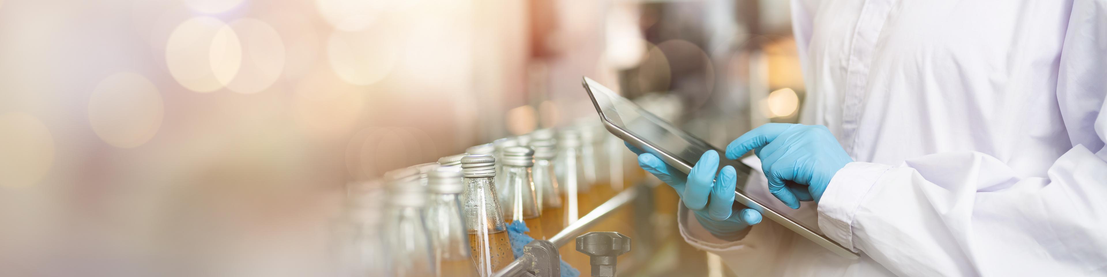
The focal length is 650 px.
Tell me the distance between the camera and the lab coat cuff at pixel 847,200. Answer in a sentence. Seen from the camera, the lab coat cuff at pixel 847,200 lies at a depth of 463 millimetres.
Quick check: how far is the digital tablet at pixel 687,155 from the lab coat cuff at pixel 847,200? Answer in a sentence. The real-world distance between the digital tablet at pixel 687,155 and the lab coat cuff at pixel 847,200 is approximately 117 millimetres.
How long does the digital tablet measure from end to end? Answer in a sentence. The longest side of the digital tablet is approximately 241 millimetres.
between the glass bottle at pixel 547,186 and the blue latex glove at pixel 705,193 which is further from camera
Answer in a sentence. Depth comparison of the glass bottle at pixel 547,186 and the blue latex glove at pixel 705,193: the farther is the glass bottle.
